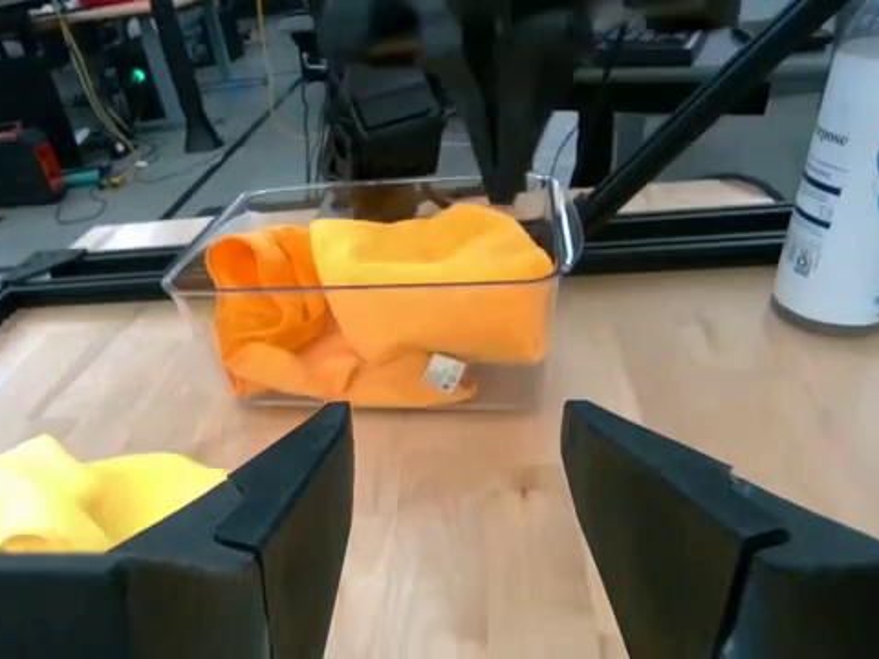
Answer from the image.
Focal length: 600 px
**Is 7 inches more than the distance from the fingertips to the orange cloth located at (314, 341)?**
No.

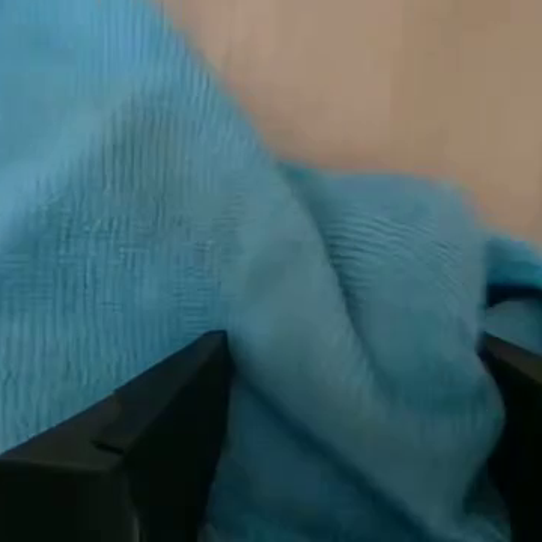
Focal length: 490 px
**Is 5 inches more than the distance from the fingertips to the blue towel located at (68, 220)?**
Yes.

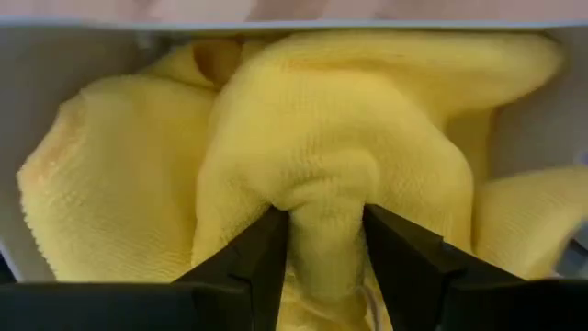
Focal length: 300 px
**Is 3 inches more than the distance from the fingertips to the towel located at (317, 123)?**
Yes.

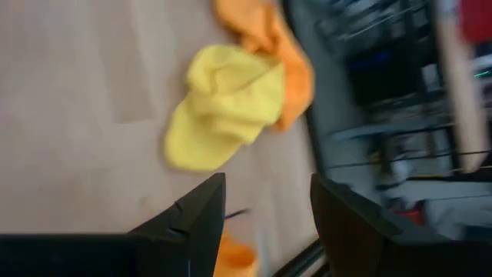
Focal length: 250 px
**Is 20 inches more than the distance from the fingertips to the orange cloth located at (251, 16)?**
Yes.

